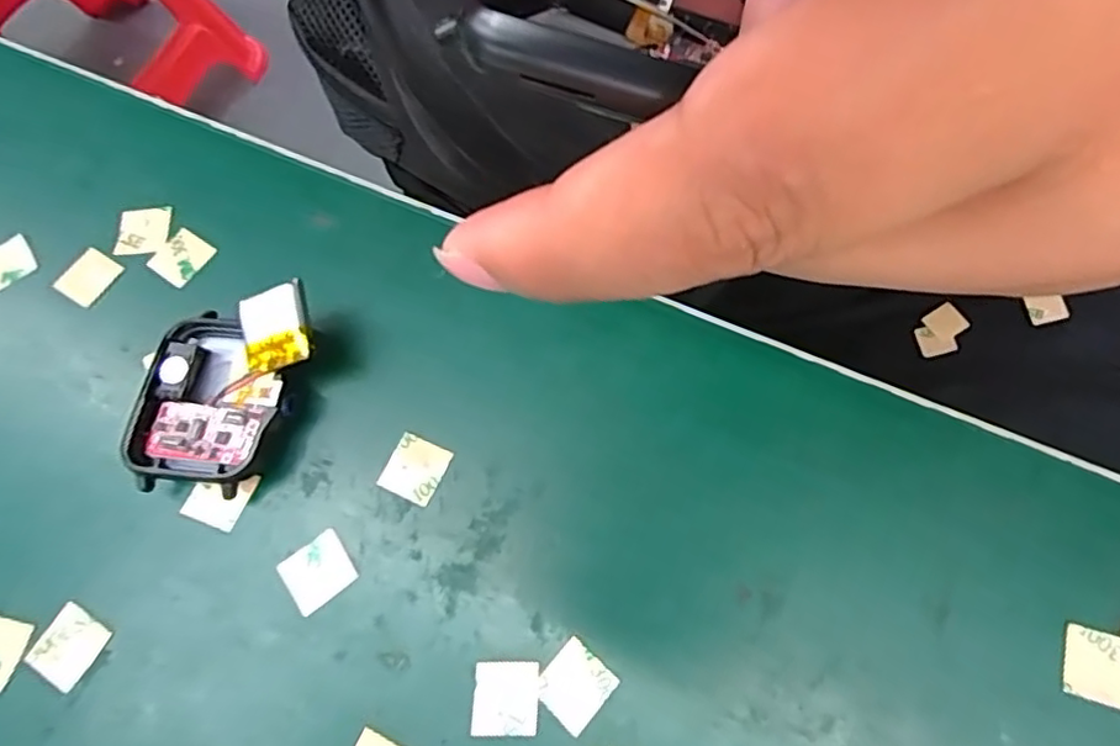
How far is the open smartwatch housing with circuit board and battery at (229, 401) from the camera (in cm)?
18.9
